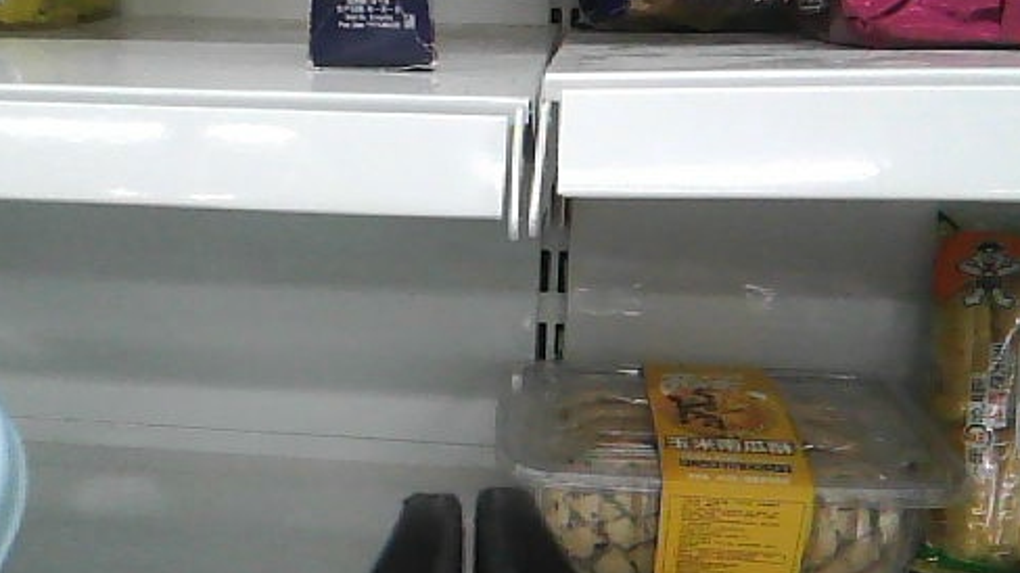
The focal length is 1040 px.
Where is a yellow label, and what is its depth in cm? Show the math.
Location: (738, 488)
Opposite edges: (664, 490), (815, 486)
Span in pixels = √((815 − 664)² + (490 − 486)²) = 151 px
Actual span ≈ 7.2 cm
Depth = focal length × actual span ÷ span in pixels = 1040 × 7.2 ÷ 151 = 49.6 cm
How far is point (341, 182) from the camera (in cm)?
29.1
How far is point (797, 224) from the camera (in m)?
0.631
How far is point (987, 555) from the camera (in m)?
0.577
